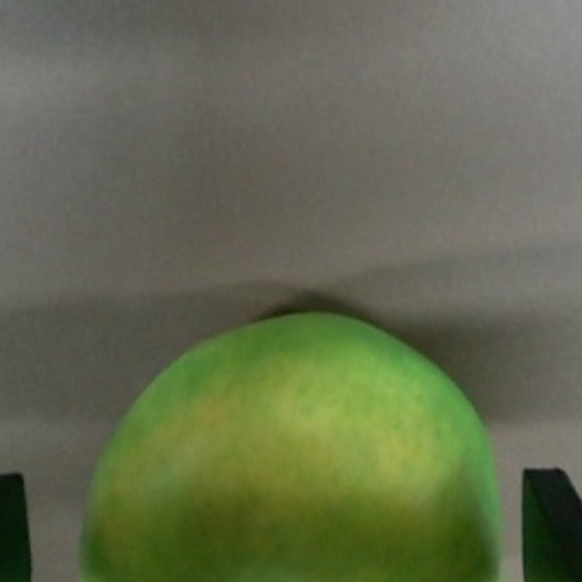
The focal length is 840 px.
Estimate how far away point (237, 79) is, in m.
0.174
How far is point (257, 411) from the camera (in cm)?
14.2
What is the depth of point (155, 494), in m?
0.139
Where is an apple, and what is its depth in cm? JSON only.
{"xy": [289, 537], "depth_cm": 13.3}
